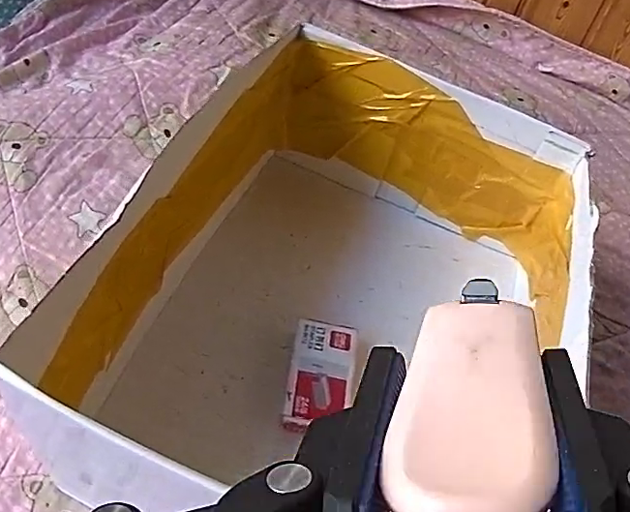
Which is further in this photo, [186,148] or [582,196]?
[582,196]

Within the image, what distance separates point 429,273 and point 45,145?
0.301 meters

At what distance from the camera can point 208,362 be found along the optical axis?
343 mm

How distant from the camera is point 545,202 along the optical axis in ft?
1.316

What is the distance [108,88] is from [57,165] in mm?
81

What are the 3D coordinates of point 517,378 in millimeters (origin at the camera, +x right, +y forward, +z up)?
(34, 97, -22)

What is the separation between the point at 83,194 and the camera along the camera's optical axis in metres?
0.400

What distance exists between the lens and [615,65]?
62.6 centimetres

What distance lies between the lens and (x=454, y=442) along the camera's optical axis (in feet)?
0.285

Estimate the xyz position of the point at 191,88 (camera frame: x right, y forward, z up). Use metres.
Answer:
(-0.107, 0.476, 0.135)

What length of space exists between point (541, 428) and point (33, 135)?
42.4 cm

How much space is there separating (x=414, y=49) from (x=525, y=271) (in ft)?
0.983

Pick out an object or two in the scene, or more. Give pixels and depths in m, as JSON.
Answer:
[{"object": "red-and-white small box", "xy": [320, 375], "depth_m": 0.333}, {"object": "white cardboard box", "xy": [100, 445], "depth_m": 0.190}, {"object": "pale pink stapler", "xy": [472, 416], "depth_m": 0.091}]

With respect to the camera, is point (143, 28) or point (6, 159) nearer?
point (6, 159)

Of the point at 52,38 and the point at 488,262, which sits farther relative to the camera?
the point at 52,38

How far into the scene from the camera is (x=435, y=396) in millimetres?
97

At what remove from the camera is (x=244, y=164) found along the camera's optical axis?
413 millimetres

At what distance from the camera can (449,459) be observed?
84 mm
